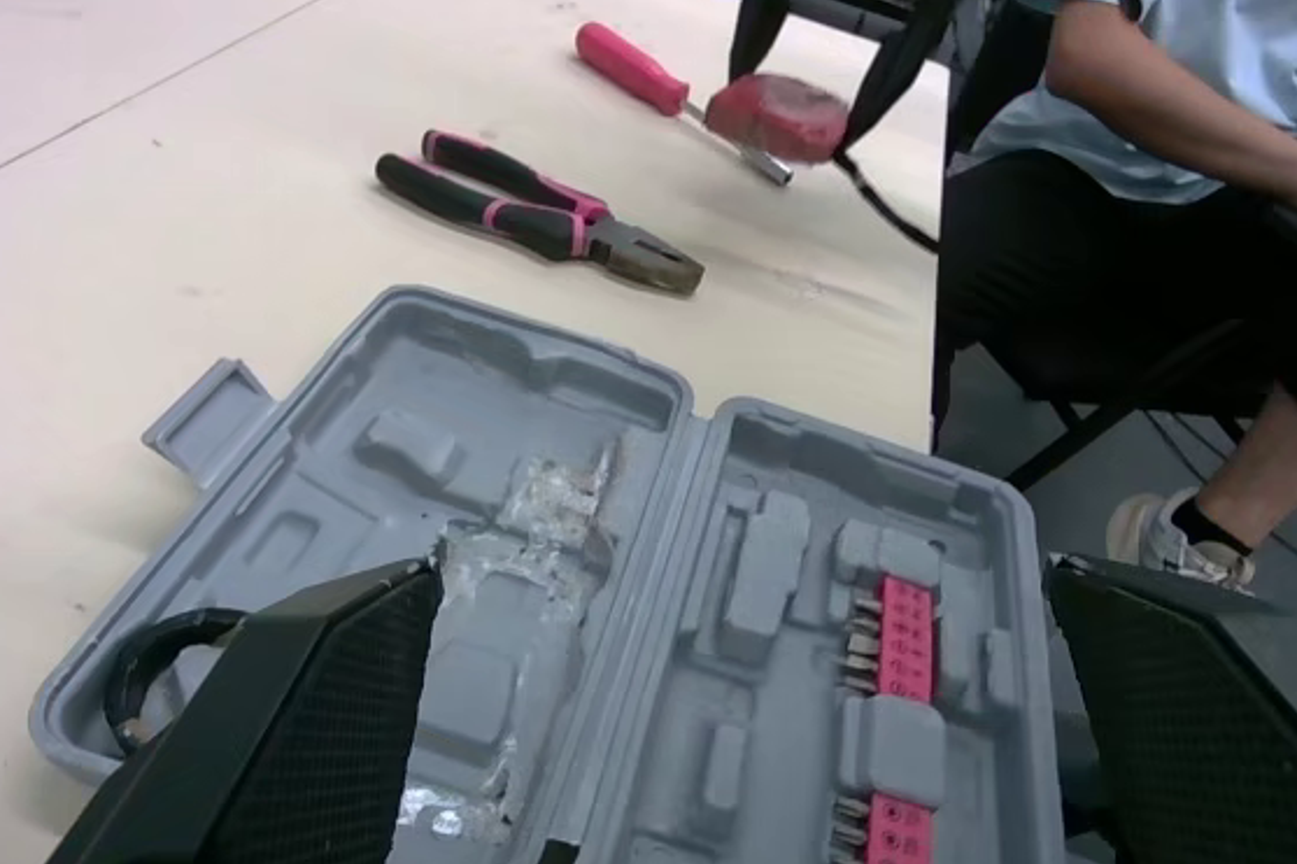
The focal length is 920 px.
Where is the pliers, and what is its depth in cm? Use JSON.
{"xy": [550, 220], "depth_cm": 41.2}
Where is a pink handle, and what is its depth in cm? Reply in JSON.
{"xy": [601, 50], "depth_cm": 56.7}
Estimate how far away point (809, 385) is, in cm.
39.5
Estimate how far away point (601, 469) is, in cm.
31.8
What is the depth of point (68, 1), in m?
0.486
